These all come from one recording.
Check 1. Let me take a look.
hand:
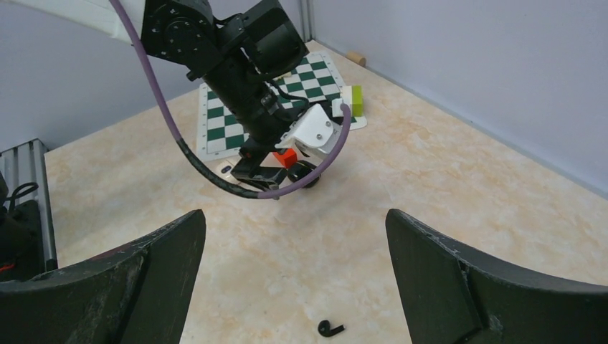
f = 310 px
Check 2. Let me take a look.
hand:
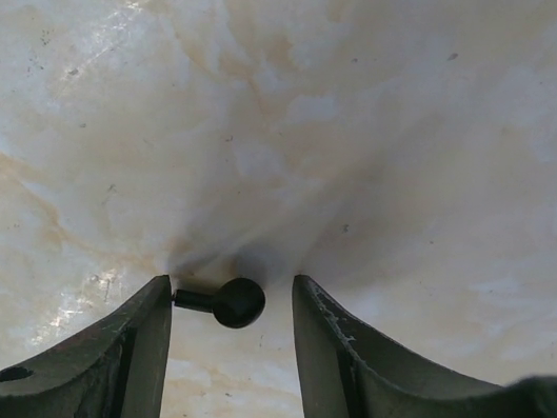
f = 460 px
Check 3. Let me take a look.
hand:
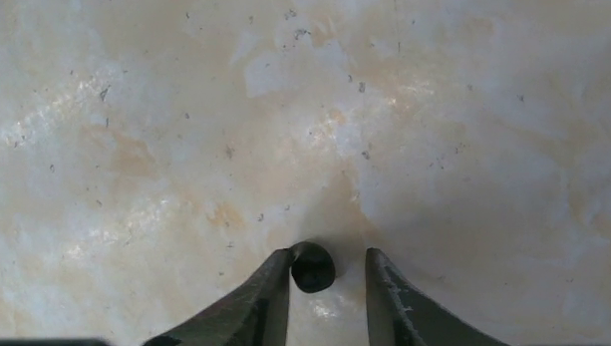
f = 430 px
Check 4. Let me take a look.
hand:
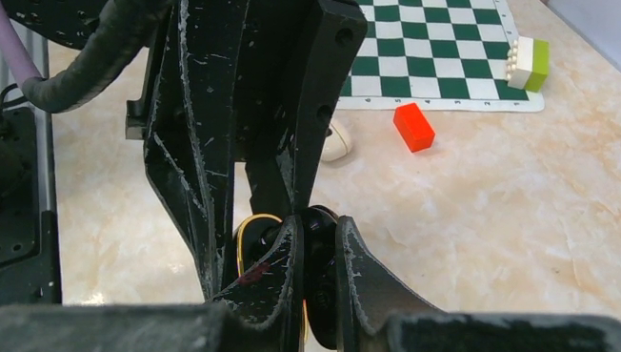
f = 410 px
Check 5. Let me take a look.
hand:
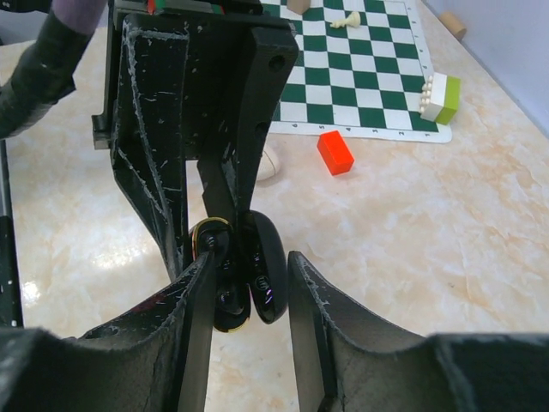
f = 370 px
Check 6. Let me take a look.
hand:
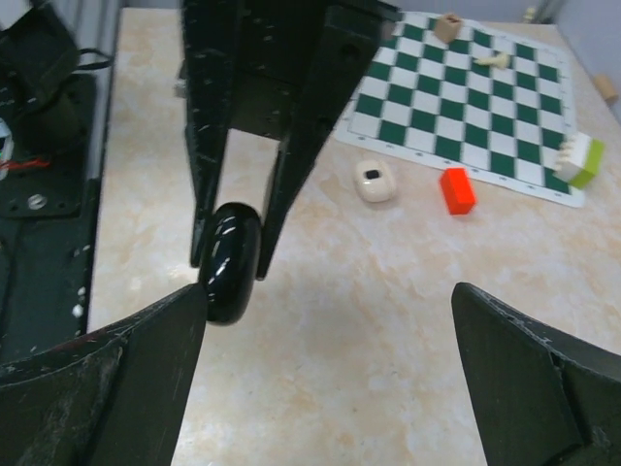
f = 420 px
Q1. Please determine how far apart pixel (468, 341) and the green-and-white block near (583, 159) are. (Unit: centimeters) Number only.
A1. 49.4

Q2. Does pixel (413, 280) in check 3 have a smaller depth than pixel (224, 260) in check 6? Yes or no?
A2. Yes

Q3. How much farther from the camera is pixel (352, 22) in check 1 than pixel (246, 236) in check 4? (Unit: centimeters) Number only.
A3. 59.7

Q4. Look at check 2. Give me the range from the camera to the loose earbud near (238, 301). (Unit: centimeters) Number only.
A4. 14.8

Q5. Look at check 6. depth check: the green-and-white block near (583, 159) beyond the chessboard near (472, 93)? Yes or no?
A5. No

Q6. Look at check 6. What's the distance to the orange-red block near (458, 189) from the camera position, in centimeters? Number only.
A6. 46.7

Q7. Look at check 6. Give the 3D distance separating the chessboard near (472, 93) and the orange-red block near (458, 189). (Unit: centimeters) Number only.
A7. 20.7

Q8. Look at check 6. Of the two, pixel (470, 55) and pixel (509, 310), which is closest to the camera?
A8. pixel (509, 310)

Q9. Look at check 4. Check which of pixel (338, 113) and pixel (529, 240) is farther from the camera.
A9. pixel (338, 113)

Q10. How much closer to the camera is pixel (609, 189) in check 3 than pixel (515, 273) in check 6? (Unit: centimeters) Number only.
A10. 32.9

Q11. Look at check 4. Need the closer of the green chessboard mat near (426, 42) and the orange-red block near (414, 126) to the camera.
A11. orange-red block

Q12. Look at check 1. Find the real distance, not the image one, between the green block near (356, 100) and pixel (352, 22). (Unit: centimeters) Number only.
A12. 26.9

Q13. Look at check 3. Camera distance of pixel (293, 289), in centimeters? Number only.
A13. 16.2

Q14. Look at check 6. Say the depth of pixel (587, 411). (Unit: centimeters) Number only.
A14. 6.7

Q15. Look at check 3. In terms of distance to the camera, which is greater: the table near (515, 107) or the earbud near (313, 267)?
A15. earbud

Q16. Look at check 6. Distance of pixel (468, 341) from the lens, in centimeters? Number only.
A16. 12.7

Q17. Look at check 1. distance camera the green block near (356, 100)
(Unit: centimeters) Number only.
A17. 60.7

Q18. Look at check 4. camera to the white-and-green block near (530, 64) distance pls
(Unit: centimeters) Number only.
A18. 48.9

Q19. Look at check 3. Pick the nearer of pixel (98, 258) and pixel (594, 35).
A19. pixel (594, 35)

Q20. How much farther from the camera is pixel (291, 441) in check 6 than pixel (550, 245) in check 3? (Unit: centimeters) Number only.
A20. 22.0

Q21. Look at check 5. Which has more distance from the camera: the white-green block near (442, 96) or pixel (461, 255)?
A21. white-green block near (442, 96)

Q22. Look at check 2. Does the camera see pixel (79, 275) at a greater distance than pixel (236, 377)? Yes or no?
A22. No

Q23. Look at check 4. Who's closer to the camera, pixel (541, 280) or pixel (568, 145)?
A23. pixel (541, 280)

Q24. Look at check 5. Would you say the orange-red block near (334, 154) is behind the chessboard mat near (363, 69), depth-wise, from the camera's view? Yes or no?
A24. No

